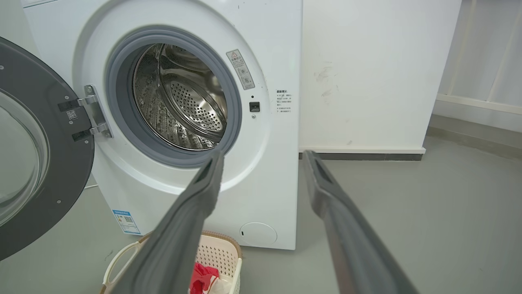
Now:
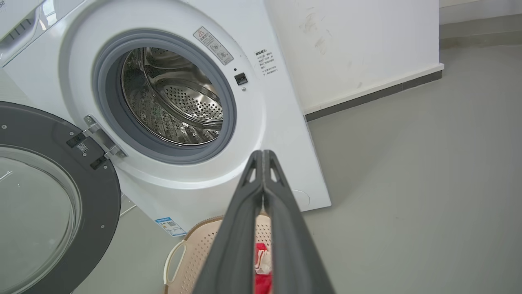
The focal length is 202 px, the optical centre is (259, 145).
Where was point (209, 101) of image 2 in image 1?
[210, 109]
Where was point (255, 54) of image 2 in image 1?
[276, 92]
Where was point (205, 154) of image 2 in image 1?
[190, 163]
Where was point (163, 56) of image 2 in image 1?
[182, 54]
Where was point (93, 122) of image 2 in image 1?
[92, 93]
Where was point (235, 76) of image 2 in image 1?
[250, 103]
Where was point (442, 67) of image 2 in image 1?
[423, 151]
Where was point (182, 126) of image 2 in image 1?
[174, 124]
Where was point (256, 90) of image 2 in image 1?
[265, 121]
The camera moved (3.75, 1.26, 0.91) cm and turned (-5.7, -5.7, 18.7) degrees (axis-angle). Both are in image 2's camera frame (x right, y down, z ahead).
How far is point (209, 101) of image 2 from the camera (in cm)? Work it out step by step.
Same point in image 1: (210, 109)
Lens distortion: small
Without the rotation = (210, 109) rotated by (5.7, 5.7, -18.7) degrees = (218, 104)
Parallax in x = 218 - 209 = 9 px, too small to triangulate
Estimated depth ≈ 87.3 cm
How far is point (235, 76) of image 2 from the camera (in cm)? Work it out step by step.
Same point in image 1: (250, 103)
Lens distortion: small
Without the rotation = (250, 103) rotated by (5.7, 5.7, -18.7) degrees = (253, 84)
Parallax in x = 253 - 235 = 18 px
Pixels from centre = 253 - 259 = -6 px
Depth = (focal length · move right - pixels from centre · move ahead) / parallax = (202 · 3.75 - (-6) · 0.91) / 18 = (757.5 - (-5.46)) / 18 = 762.96 / 18 = 42.4 cm
